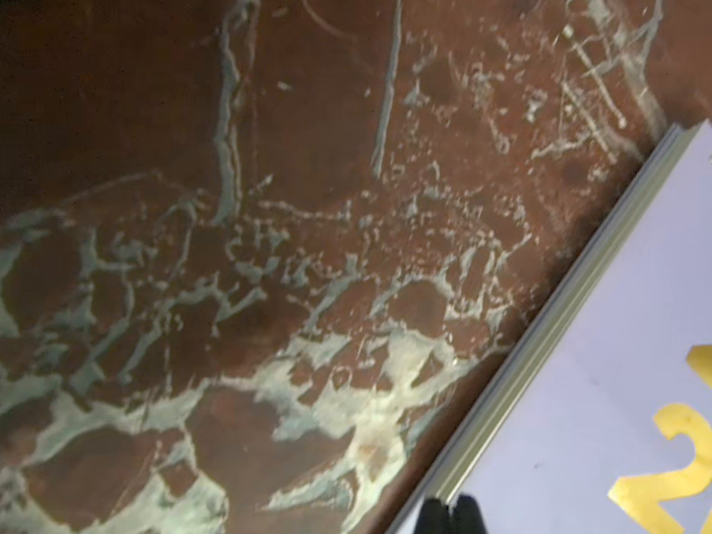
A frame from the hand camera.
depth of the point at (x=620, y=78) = 6.4 in
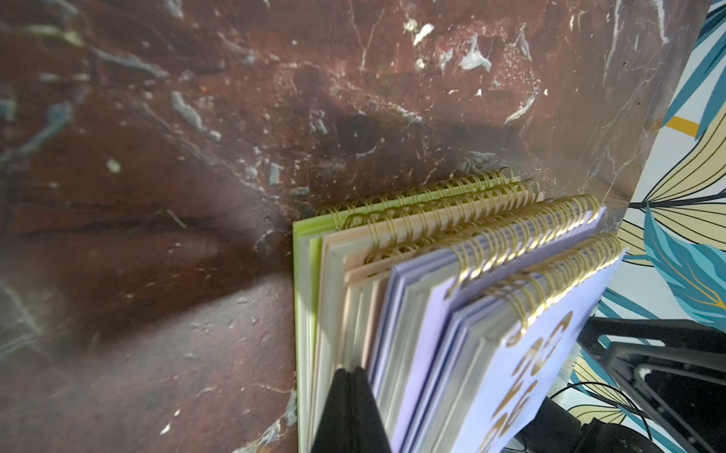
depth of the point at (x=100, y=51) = 2.5 in
